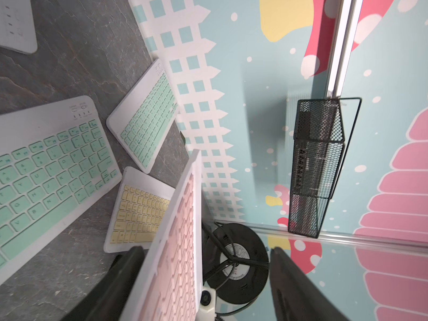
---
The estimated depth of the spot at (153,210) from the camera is 17 inches.
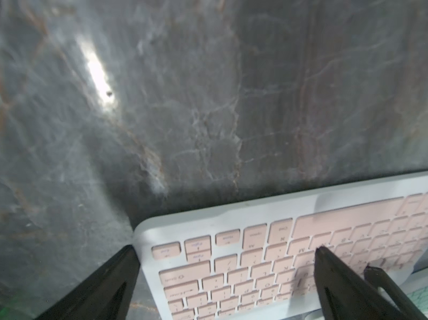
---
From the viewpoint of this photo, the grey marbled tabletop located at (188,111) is 3 inches away.
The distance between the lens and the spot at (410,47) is 3 inches.
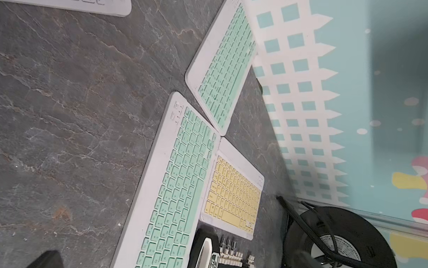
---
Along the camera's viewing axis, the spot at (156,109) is 12 inches out.
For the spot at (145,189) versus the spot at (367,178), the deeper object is the spot at (367,178).
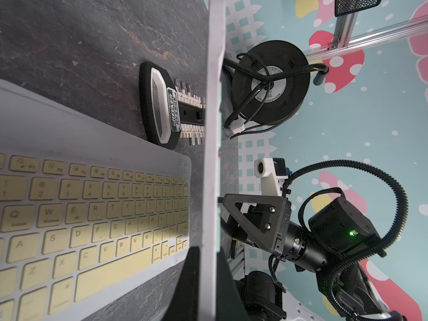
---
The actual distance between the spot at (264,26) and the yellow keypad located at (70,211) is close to 31 inches.
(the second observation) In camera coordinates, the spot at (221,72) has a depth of 3 inches.
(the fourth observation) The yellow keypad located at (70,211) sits 5 inches from the camera.
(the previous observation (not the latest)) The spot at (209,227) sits 17 inches from the camera.
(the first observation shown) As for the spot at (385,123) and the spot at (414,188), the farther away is the spot at (414,188).
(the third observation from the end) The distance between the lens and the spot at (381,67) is 3 inches.
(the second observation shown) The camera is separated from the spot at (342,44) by 3 inches.
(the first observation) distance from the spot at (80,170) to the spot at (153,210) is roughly 8 inches
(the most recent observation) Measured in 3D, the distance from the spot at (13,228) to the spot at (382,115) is 36 inches.
